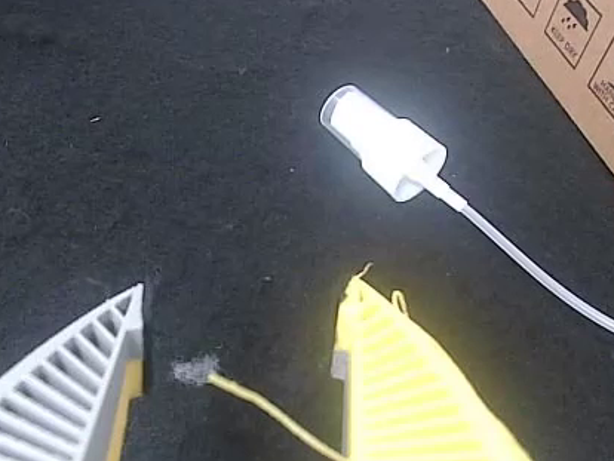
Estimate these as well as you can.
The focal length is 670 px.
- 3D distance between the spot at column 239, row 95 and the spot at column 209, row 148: 3 centimeters
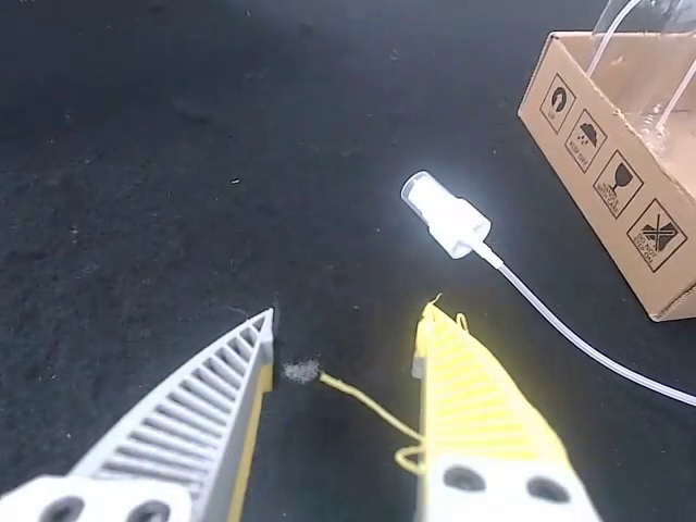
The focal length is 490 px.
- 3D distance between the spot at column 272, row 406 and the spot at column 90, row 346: 7 centimeters
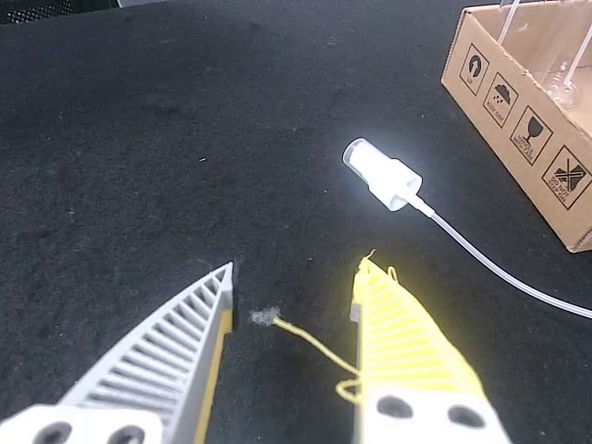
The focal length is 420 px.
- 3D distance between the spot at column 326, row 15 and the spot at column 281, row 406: 31 centimeters
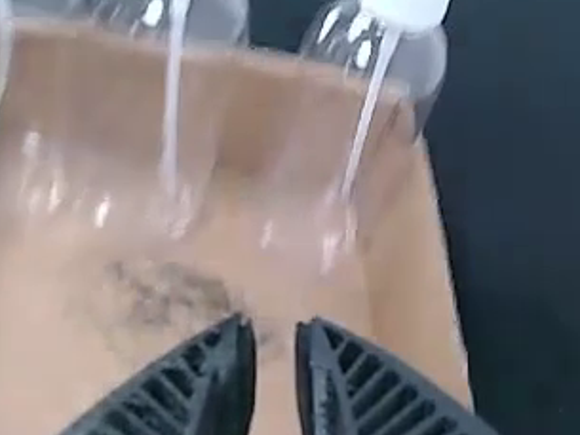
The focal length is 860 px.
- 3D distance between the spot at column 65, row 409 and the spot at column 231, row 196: 8 centimeters
